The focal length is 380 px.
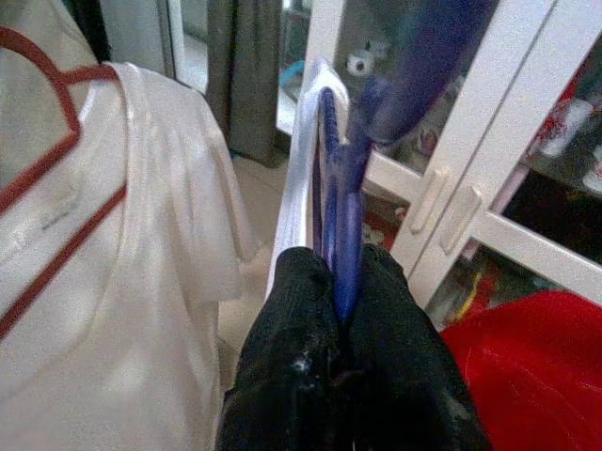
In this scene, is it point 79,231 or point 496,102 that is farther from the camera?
point 496,102

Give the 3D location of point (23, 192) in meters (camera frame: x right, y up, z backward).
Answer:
(-0.156, 0.016, -0.215)

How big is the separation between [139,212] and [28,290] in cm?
9.3

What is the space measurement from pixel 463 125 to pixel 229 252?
0.41 meters

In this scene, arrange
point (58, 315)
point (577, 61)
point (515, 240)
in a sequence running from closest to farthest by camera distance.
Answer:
point (58, 315), point (577, 61), point (515, 240)

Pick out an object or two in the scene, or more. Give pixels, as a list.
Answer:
- blue hanger [343,207]

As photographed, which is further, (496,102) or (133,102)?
(496,102)

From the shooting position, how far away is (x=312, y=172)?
0.511 feet

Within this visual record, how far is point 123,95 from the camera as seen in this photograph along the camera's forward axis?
267 mm

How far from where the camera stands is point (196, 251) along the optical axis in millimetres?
388

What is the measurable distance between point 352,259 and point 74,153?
0.23 metres

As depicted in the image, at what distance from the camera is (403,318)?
65mm

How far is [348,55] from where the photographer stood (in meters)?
0.72

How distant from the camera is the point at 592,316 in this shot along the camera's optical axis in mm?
178

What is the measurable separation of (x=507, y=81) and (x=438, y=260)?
35.8 cm

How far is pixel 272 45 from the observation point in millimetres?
1179

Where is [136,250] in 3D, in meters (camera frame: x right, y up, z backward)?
(-0.130, -0.024, -0.305)

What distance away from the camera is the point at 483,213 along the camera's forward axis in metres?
0.65
